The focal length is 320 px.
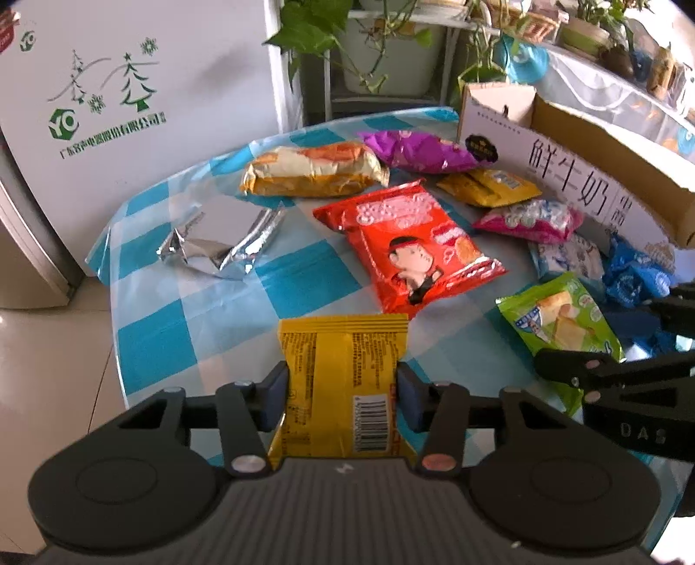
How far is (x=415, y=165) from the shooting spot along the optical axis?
25.4 centimetres

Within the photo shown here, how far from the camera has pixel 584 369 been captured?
0.113m

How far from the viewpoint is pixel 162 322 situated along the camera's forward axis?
194 mm

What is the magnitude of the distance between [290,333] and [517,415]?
0.356 feet

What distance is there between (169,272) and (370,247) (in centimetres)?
15.4

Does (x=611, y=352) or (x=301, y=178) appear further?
(x=301, y=178)

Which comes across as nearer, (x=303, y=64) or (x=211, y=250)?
(x=211, y=250)

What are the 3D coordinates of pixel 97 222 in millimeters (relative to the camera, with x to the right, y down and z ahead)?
(-453, -127, 459)

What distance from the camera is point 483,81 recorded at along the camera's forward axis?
0.357 m

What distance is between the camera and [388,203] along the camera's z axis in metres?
0.216

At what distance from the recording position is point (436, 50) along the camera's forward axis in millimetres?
503

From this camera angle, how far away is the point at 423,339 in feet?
0.604

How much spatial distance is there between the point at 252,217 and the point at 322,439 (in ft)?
0.521

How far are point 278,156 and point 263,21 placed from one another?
7.75 inches

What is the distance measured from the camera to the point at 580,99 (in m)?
0.410

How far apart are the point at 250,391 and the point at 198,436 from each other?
0.268 feet

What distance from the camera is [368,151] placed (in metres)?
0.236

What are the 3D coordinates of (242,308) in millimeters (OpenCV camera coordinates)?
(-65, 10, 199)

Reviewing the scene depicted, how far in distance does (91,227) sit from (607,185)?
0.747 m

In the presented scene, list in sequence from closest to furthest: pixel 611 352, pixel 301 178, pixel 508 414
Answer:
1. pixel 508 414
2. pixel 611 352
3. pixel 301 178

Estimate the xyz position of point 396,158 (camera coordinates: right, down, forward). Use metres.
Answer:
(0.045, -0.114, 0.258)

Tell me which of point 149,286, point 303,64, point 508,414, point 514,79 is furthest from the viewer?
point 303,64

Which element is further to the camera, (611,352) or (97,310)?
(97,310)
